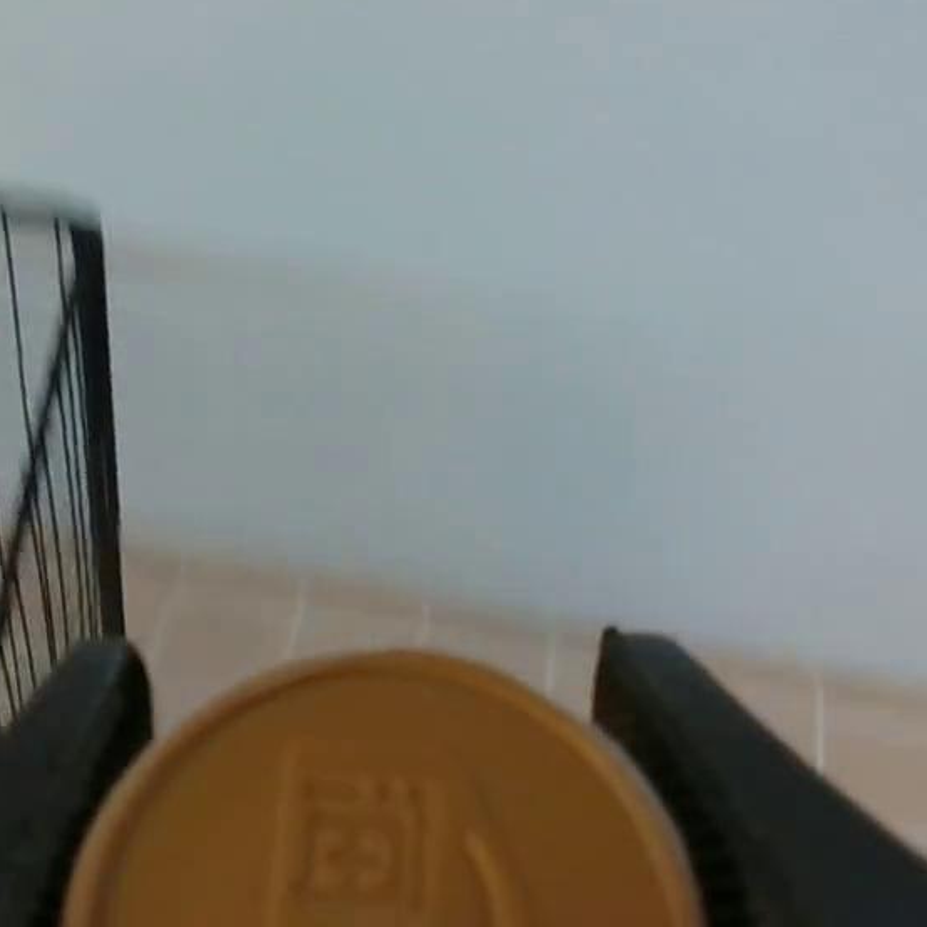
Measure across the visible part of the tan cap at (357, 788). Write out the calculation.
Physical size ≈ 2.8 cm
Endpoints: (112, 788), (651, 788)
Apparent size = 651 - 112 = 539 px
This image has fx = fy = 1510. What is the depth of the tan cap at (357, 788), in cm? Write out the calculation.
Depth = focal length · physical size / apparent size = 1510 · 2.8 / 539 = 7.8 cm
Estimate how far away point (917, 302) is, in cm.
46.2
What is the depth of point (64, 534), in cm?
43.5
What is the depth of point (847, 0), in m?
0.405
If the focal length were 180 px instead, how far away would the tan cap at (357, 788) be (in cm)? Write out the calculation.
Depth = focal length · physical size / apparent size = 180 · 2.8 / 539 = 0.9 cm
